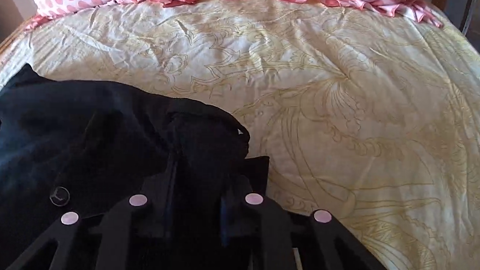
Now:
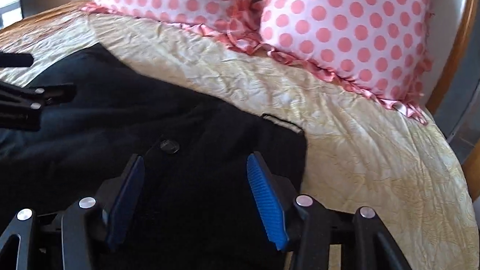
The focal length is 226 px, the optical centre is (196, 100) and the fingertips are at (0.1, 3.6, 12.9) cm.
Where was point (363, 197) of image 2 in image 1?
[381, 176]
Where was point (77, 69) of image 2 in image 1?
[7, 101]
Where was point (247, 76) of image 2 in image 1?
[187, 33]
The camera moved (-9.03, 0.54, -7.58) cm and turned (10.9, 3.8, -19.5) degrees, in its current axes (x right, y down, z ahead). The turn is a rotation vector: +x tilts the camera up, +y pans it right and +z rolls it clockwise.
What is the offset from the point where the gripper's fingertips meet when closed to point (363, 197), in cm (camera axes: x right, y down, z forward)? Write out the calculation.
Match in image 1: (381, 176)
Lens distortion: noticeable, but triangulation still works here
With the camera's turn undone = (381, 176) rotated by (-10.9, -3.8, 19.5) degrees = (332, 283)
Disparity in y = 283 − 197 = 86 px
Pixels from centre = 283 − 100 = 183 px
Depth = (focal length × move down − pixels from centre × move ahead) / disparity = (226 × 0.54 − 183 × (-7.58)) / 86 = (122.04 − (-1387.14)) / 86 = 1509.18 / 86 = 17.5 cm
Right of the camera ≈ 17.9 cm
Down from the camera ≈ 10.3 cm
From the fingertips = (right, down, depth) − fingertips = (17.9, 10.3, 17.5) − (0.1, 3.6, 12.9) = (17.8, 6.7, 4.6) cm
Would the fingertips close on that exact spot? no
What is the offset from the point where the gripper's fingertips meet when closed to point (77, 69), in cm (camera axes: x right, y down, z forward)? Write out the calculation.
Match in image 1: (7, 101)
Lens distortion: too large to triangulate
Depth by eye ≈ 27.1 cm
Right of the camera ≈ -15.8 cm
Down from the camera ≈ -4.1 cm
From the fingertips = (right, down, depth) − fingertips = (-15.8, -4.1, 27.1) − (0.1, 3.6, 12.9) = (-15.9, -7.7, 14.2) cm
Would the fingertips close on that exact spot? no
